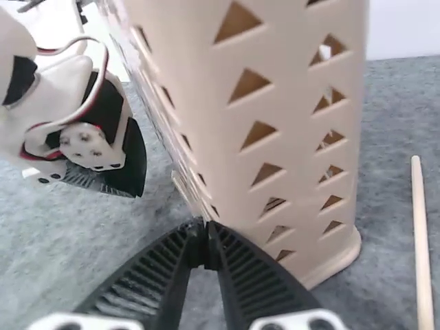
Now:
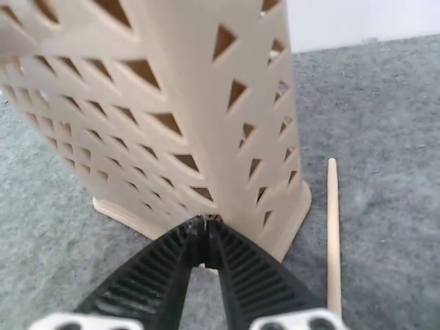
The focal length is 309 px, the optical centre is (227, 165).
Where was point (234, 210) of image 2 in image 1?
[341, 180]
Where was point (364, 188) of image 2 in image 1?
out of view
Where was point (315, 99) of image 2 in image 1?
[394, 102]
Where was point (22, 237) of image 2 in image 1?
[113, 202]
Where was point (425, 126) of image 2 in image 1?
out of view
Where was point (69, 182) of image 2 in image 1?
[154, 160]
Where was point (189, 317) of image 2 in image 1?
hidden
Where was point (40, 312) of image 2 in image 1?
hidden
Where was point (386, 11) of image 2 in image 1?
out of view
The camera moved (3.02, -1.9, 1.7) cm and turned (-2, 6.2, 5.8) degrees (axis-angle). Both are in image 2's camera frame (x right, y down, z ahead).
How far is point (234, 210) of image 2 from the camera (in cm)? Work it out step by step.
In image 1: (341, 180)
Lens distortion: small
Corrected for the turn = (341, 180) rotated by (2, -6.2, -5.8) degrees = (305, 159)
Shift in x = 305 - 234 = 71 px
Pixels from centre = 305 - 227 = 78 px
Depth = (focal length × move right - pixels from centre × move ahead) / shift = (309 × 3.02 - 78 × 1.7) / 71 = (933.18 - 132.6) / 71 = 800.58 / 71 = 11.3 cm
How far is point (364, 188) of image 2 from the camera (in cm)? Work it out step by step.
In image 1: out of view, so can't triangulate
Depth by eye ≈ 17.1 cm
